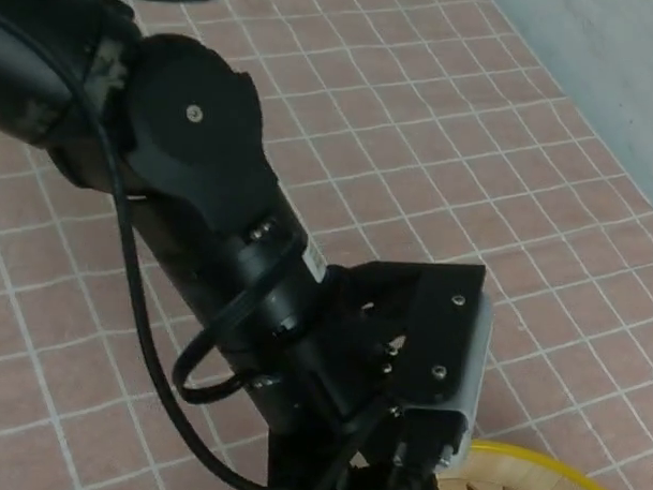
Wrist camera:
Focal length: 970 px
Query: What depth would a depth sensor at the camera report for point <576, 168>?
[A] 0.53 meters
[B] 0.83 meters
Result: [B] 0.83 meters
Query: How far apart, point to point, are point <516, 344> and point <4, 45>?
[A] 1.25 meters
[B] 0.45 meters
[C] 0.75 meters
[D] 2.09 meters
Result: [B] 0.45 meters
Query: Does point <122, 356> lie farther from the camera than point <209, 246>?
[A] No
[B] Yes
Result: [B] Yes
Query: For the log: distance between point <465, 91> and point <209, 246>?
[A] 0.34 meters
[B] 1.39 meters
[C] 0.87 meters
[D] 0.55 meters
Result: [D] 0.55 meters
